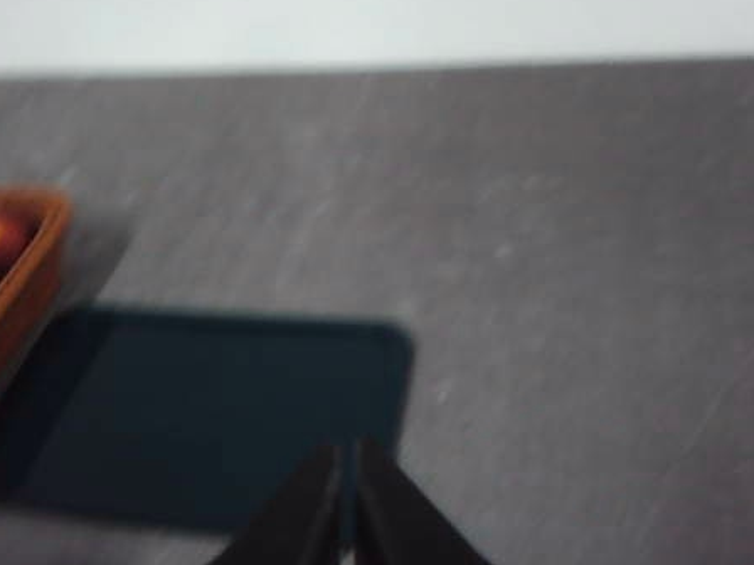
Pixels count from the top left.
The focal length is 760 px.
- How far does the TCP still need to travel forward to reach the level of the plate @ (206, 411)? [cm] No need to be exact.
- 32 cm
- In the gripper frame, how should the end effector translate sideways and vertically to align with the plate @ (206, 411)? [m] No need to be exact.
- left 0.09 m, then down 0.18 m
